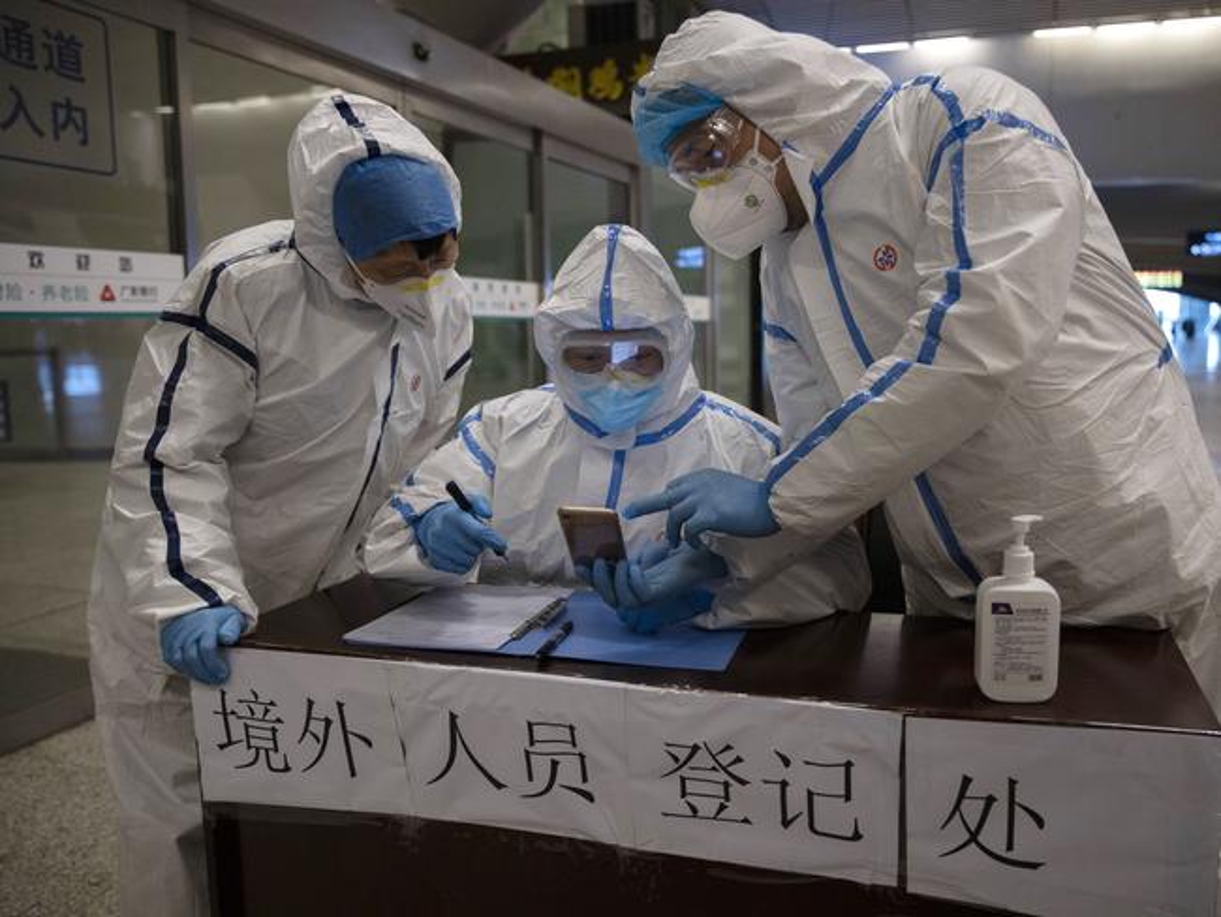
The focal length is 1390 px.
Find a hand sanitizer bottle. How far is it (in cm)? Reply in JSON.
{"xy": [1017, 628], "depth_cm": 141.8}
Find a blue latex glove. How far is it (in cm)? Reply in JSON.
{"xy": [710, 506], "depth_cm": 161.5}
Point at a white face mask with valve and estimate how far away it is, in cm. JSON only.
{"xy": [741, 207], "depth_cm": 174.1}
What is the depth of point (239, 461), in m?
2.081
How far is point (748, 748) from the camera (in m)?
1.460
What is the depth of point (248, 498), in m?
2.109
